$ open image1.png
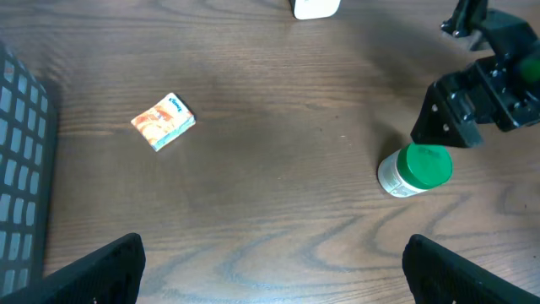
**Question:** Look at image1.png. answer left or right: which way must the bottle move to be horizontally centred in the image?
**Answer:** left

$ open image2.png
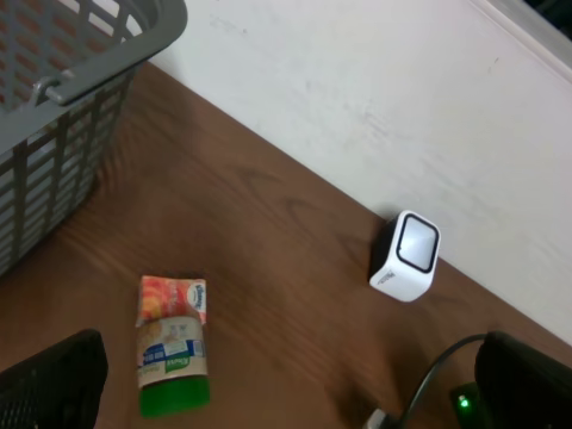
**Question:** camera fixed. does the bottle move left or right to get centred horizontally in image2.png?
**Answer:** right

